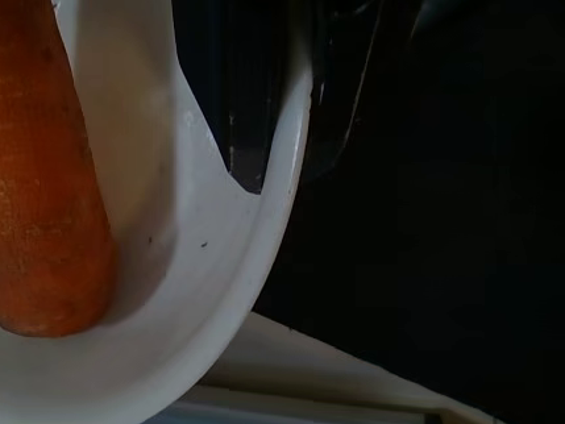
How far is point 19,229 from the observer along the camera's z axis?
112mm

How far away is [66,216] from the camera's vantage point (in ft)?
0.380

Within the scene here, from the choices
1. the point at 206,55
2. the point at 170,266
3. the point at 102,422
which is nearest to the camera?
the point at 206,55

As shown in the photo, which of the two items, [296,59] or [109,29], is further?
[109,29]

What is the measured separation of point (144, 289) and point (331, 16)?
85 millimetres

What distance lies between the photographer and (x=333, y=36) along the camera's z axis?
6.6 cm

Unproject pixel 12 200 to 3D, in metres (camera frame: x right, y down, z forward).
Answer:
(-0.061, -0.003, 0.112)

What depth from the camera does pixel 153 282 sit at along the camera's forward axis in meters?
0.127

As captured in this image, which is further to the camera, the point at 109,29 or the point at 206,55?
the point at 109,29

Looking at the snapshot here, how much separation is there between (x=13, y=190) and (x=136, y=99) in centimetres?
4.4

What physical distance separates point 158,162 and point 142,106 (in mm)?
17

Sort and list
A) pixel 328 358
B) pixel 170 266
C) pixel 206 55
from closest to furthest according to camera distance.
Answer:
pixel 206 55, pixel 170 266, pixel 328 358

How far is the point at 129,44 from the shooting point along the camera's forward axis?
5.56 inches

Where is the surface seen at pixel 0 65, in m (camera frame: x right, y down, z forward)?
(-0.061, -0.032, 0.109)

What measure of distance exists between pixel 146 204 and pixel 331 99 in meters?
0.079

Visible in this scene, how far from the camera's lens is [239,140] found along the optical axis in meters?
0.074

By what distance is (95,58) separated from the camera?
0.476ft

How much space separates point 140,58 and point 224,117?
0.080 meters

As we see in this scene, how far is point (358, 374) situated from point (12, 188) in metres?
0.736

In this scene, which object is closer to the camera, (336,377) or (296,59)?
(296,59)

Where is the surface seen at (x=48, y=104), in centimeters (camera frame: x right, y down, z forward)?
(-5.3, -2.5, 11.6)

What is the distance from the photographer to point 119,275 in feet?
0.431

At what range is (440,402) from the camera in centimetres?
76.5
